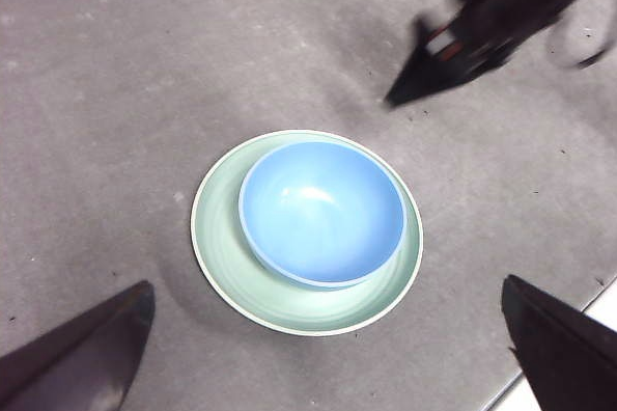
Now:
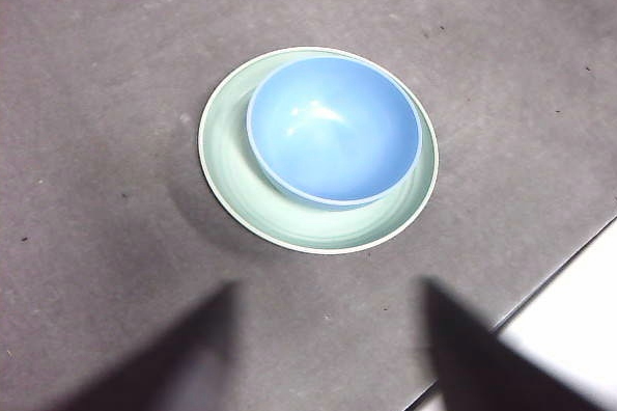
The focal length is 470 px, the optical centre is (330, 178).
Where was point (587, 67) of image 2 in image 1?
[562, 150]
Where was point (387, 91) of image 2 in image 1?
[373, 174]
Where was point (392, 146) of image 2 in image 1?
[378, 227]
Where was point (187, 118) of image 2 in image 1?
[180, 197]
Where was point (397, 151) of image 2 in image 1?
[383, 231]
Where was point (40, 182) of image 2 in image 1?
[32, 259]
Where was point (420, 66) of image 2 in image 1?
[405, 148]
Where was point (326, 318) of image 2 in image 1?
[312, 403]
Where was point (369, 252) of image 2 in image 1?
[356, 334]
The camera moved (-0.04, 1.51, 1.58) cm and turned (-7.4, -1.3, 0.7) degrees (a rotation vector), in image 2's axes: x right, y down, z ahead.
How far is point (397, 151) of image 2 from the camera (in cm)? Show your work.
Same point in image 1: (383, 231)
Lens distortion: small
With the camera's turn undone = (383, 231) rotated by (7.4, 1.3, -0.7) degrees = (394, 169)
Parallax in y = 169 − 151 = 18 px
Pixels from centre = 169 − 178 = -9 px
Depth = (focal length × move down − pixels from centre × move ahead) / parallax = (470 × 1.51 − (-9) × 1.58) / 18 = (709.7 − (-14.22)) / 18 = 723.92 / 18 = 40.2 cm
